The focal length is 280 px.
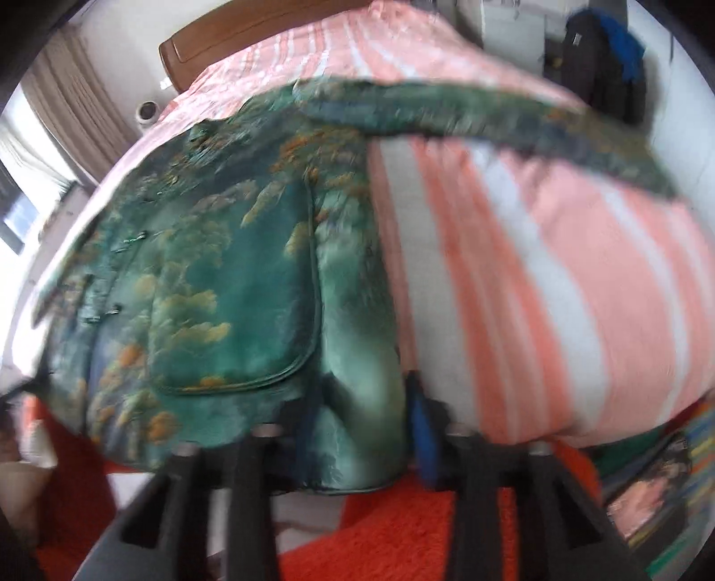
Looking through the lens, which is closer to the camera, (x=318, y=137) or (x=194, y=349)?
(x=194, y=349)

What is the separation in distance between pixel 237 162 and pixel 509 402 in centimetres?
30.1

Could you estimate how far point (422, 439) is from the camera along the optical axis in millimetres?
82

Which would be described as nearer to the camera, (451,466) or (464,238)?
(451,466)

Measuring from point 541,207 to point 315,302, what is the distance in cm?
19.5

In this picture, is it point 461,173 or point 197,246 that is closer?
point 197,246

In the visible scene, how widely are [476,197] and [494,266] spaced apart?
6.6cm

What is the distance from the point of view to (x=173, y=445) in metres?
0.12

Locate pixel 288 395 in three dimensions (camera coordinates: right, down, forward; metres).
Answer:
(-0.030, 0.040, 0.115)

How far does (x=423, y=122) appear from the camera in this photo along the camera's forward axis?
215mm

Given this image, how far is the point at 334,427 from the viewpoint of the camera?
10.2cm

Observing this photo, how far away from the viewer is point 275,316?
0.13 m

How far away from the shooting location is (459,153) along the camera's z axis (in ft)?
0.71

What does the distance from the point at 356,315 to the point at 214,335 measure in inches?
3.23

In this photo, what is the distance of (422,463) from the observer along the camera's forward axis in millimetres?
76

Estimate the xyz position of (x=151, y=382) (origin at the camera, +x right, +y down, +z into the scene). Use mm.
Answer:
(-132, 50, 135)

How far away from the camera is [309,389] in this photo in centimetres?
10.9

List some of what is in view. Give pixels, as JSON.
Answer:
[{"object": "orange rug", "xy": [402, 528]}]
